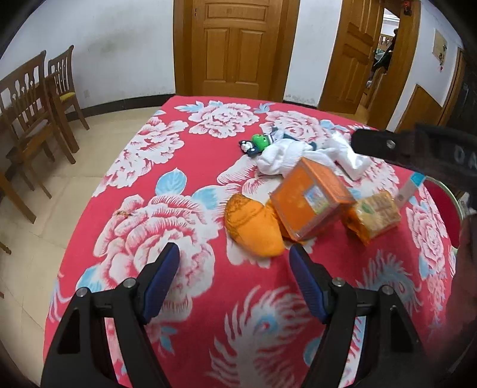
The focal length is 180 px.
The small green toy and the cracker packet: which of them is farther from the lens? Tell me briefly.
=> the small green toy
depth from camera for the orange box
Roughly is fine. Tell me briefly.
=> Maybe 12 cm.
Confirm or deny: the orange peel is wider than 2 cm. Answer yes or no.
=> Yes
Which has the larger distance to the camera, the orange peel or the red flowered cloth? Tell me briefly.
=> The red flowered cloth is the more distant one.
